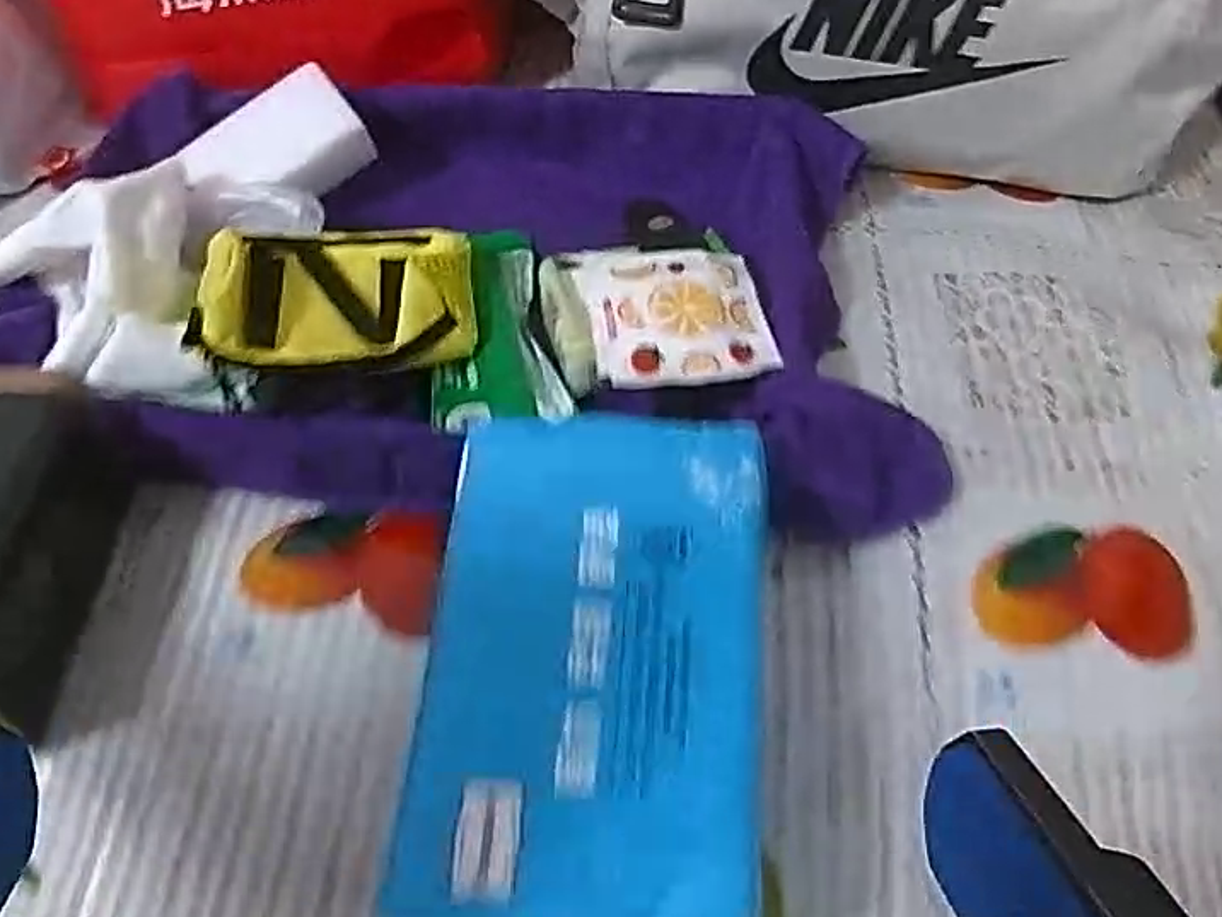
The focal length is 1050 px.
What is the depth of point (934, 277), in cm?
40.6
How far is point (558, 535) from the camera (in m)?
0.28
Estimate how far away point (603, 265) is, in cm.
38.7
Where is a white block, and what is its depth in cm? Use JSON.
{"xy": [292, 134], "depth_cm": 44.6}
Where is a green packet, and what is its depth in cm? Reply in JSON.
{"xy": [497, 381], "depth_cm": 38.4}
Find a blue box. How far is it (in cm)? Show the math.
Position in the image: (582, 689)
Endpoints: (420, 693), (762, 715)
Apparent size = sqrt((762 - 420)^2 + (715 - 693)^2) = 343 px
Actual size: about 8.5 cm
Depth = focal length * actual size / apparent size = 1050 * 8.5 / 343 = 26.0 cm
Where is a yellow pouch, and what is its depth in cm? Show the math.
Position in the image: (335, 296)
Endpoints: (193, 302), (474, 300)
Apparent size = sqrt((474 - 193)^2 + (302 - 300)^2) = 281 px
Actual size: about 10.5 cm
Depth = focal length * actual size / apparent size = 1050 * 10.5 / 281 = 39.2 cm
